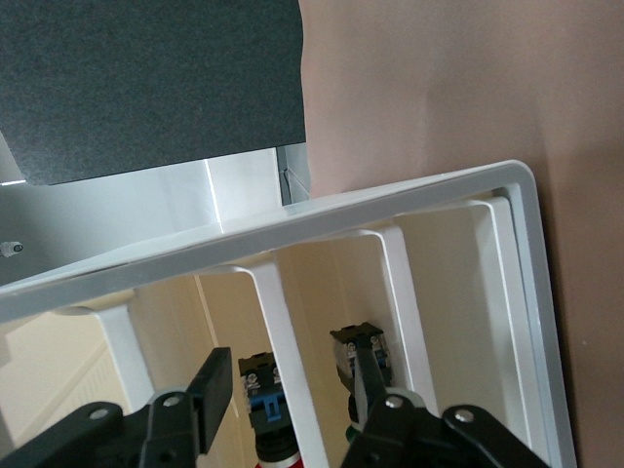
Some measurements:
Okay, the surface at (418, 167) versus the surface at (376, 391): which one's closer to the camera?
Answer:
The surface at (376, 391).
Report the depth value at the surface at (439, 125). In millimetres, please.
Answer:
287 mm.
Which has the lower depth value, the surface at (584, 91) or the surface at (495, 320)?
Answer:
The surface at (584, 91).
How far away does the surface at (11, 331) sit from the point where this was shot in millimetres?
Answer:
176 mm.
Measure the surface at (11, 331) to the surface at (488, 173), straight line. In millimetres, please.
Answer:
247 mm.
Please verify whether the lens is less than 300 mm from the surface at (488, 173).
Answer:
Yep.
Any idea how far the surface at (584, 91) is from the surface at (495, 320) in millimetres?
Answer:
133 mm.
Any idea how far the surface at (439, 125) is from the surface at (418, 167) in millimetres?
Answer:
47 mm.
